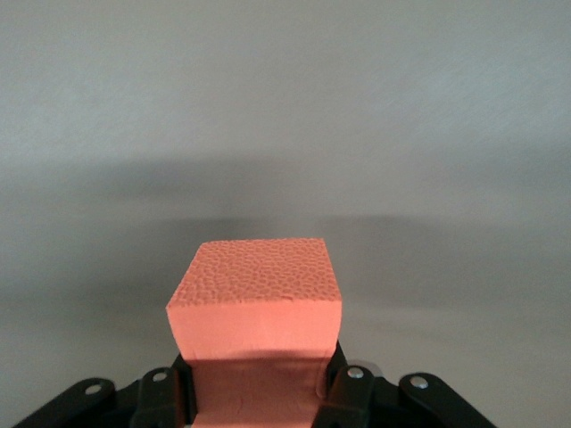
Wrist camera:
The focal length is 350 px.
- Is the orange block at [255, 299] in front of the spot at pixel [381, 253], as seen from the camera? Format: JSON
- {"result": true}
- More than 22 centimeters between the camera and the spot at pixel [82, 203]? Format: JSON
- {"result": true}
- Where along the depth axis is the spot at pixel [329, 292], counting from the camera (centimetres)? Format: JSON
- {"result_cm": 12.7}
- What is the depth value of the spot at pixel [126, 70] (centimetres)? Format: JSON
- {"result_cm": 25.5}
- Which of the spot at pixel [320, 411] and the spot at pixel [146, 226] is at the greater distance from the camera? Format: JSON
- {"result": "spot at pixel [146, 226]"}
